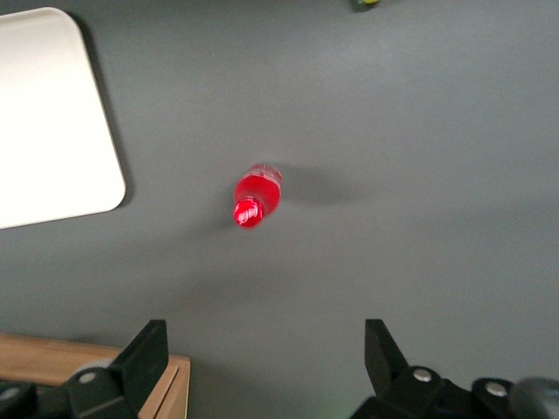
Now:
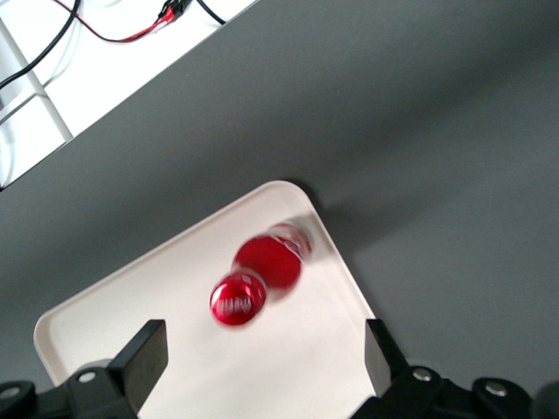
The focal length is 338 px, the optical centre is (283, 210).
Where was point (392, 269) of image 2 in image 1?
[132, 114]
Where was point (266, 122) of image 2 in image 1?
out of view
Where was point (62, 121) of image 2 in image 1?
out of view
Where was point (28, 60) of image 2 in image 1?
out of view
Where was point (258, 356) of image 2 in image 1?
[16, 149]
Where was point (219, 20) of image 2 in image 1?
out of view
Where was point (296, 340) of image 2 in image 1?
[49, 146]
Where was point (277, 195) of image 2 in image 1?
[55, 23]
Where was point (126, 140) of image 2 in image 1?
out of view
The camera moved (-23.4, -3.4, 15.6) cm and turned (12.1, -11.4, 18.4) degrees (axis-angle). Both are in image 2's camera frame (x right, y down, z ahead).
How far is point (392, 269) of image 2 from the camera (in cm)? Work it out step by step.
In image 1: (132, 114)
Lens distortion: small
Corrected for the turn = (132, 114) rotated by (-12.1, 11.4, -18.4) degrees = (199, 228)
Shift in x = 199 - 392 = -193 px
Pixels from centre = 199 - 283 = -84 px
Depth = (focal length * move right - pixels from centre * move ahead) / shift = (338 * (-23.4) - (-84) * 15.6) / (-193) = (-7909.2 - (-1310.4)) / (-193) = -6598.8 / (-193) = 34.2 cm
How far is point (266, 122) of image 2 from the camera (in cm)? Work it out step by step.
In image 1: out of view, so can't triangulate
Depth by eye ~ 34.8 cm
